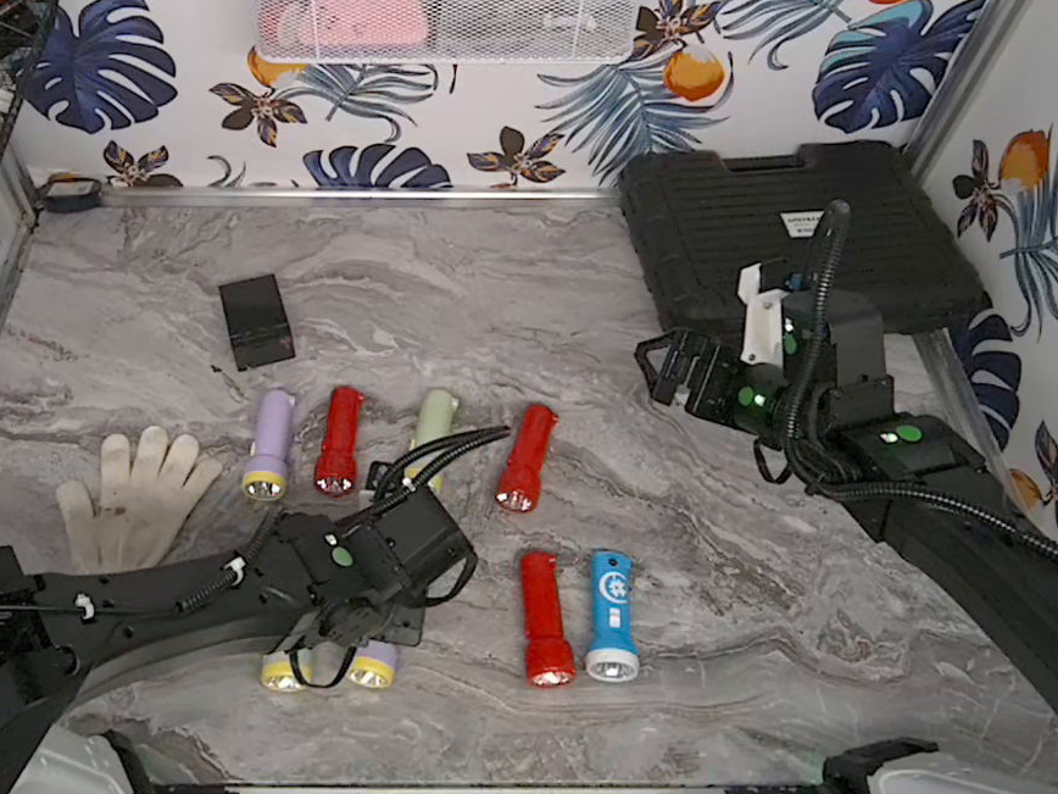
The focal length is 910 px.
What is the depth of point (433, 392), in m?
1.027
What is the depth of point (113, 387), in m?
1.062
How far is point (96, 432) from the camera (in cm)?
101.8
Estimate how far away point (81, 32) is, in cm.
108.3
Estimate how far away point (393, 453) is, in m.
0.989
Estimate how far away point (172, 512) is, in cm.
95.0
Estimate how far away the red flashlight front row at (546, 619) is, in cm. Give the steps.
Real size ≈ 12.4 cm
Endpoints: (538, 551), (555, 687)
Size in the image = √((555 − 538)² + (687 − 551)²) = 137 px
Depth = focal length × real size ÷ size in the image = 910 × 12.4 ÷ 137 = 82.4 cm
